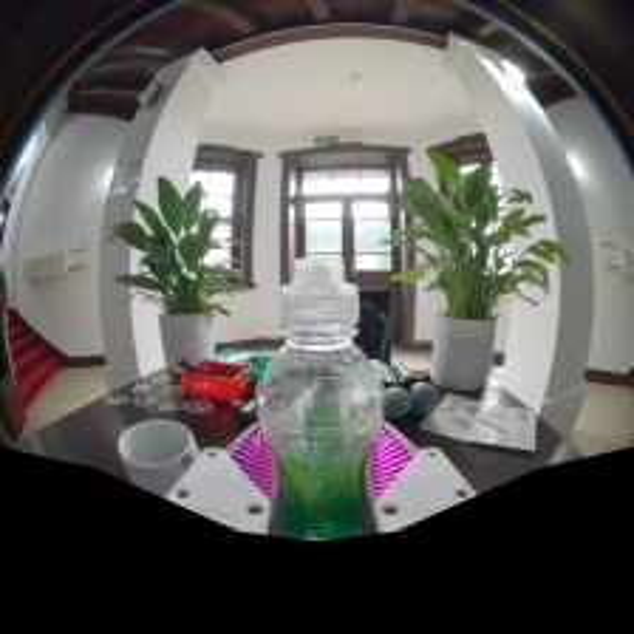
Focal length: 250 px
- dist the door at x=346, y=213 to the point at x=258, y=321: 7.0 feet.
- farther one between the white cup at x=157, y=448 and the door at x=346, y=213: The door.
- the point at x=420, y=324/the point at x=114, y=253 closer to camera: The point at x=114, y=253.
